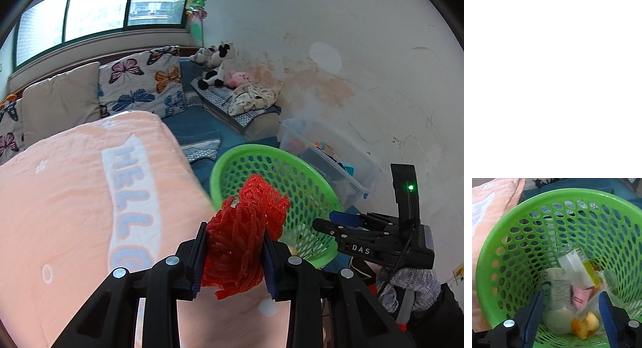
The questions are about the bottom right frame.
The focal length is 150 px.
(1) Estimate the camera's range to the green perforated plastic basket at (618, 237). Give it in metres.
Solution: Estimated at 0.264 metres.
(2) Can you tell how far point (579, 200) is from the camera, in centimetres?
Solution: Point (579, 200) sits about 25.9 centimetres away.
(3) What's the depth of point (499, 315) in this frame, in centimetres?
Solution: Looks like 15.8 centimetres.
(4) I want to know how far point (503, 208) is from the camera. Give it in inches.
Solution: It's 12.0 inches away.
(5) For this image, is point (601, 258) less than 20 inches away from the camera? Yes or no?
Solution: yes
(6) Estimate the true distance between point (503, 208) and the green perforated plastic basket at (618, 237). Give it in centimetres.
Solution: Around 25.2 centimetres, point to point.
